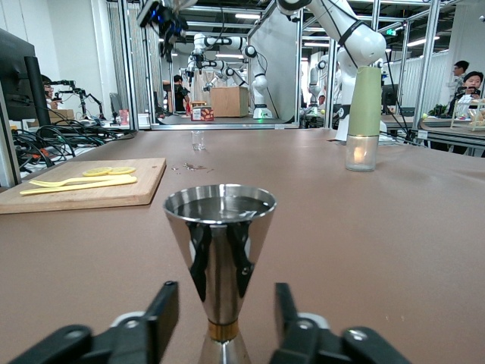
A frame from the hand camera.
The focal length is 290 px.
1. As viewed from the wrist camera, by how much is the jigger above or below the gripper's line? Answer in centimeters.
Go 4.6 cm up.
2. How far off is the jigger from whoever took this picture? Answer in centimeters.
It's about 10.4 cm away.
